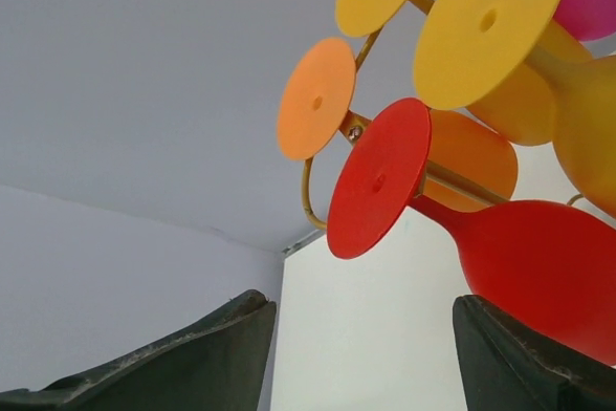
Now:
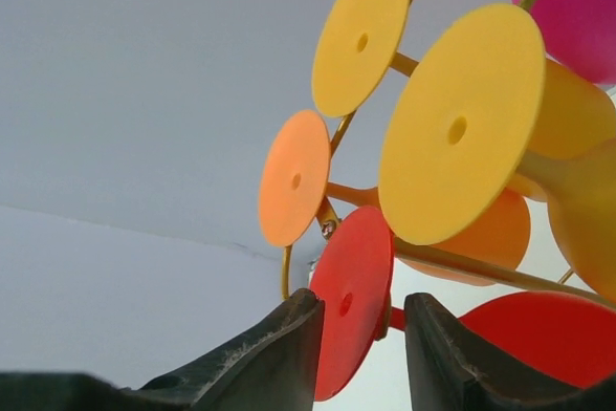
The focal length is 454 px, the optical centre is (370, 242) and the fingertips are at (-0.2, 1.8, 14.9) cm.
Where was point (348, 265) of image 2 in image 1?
[380, 153]
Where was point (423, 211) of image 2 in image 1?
[459, 83]
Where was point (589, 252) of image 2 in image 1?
[582, 151]
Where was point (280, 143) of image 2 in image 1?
[301, 69]
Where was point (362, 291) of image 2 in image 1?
[396, 171]
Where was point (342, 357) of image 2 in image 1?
[368, 227]
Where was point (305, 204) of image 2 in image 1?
[327, 122]
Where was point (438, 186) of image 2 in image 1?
[472, 61]
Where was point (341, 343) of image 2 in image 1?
[369, 216]
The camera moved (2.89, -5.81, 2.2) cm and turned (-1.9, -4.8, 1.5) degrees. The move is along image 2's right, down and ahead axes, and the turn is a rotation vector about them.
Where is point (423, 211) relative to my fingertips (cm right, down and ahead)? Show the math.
Same point in image 1: (459, 83)
Lens distortion: small
Corrected for the turn = (459, 83) rotated by (1.9, 4.8, -1.5) degrees = (496, 60)
Parallax in y = 60 − 211 = -151 px
Pixels from centre = 60 − 242 = -182 px
Depth = (focal length × move down − pixels from centre × move ahead) / parallax = (454 × (-5.81) − (-182) × 2.2) / (-151) = (-2637.74 − (-400.4)) / (-151) = -2237.34 / (-151) = 14.8 cm
Right of the camera = (x − centre x) × depth / focal length = (423 − 370) × 14.8 / 454 = 1.7 cm
Down from the camera = (y − centre y) × depth / focal length = (211 − 242) × 14.8 / 454 = -1.0 cm
Offset = (right, down, depth) − fingertips = (1.7, -1.0, 14.8) − (-0.2, 1.8, 14.9) = (1.9, -2.8, -0.1) cm
Between the fingers? no
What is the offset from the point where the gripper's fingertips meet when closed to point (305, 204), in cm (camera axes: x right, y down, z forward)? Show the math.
Same point in image 1: (327, 122)
Lens distortion: small
Corrected for the turn = (327, 122) rotated by (1.9, 4.8, -1.5) degrees = (362, 107)
Parallax in y = 107 − 204 = -97 px
Pixels from centre = 107 − 242 = -135 px
Depth = (focal length × move down − pixels from centre × move ahead) / parallax = (454 × (-5.81) − (-135) × 2.2) / (-97) = (-2637.74 − (-297)) / (-97) = -2340.74 / (-97) = 24.1 cm
Right of the camera = (x − centre x) × depth / focal length = (305 − 370) × 24.1 / 454 = -3.5 cm
Down from the camera = (y − centre y) × depth / focal length = (204 − 242) × 24.1 / 454 = -2.0 cm
Offset = (right, down, depth) − fingertips = (-3.5, -2.0, 24.1) − (-0.2, 1.8, 14.9) = (-3.3, -3.8, 9.2) cm
Between the fingers? no
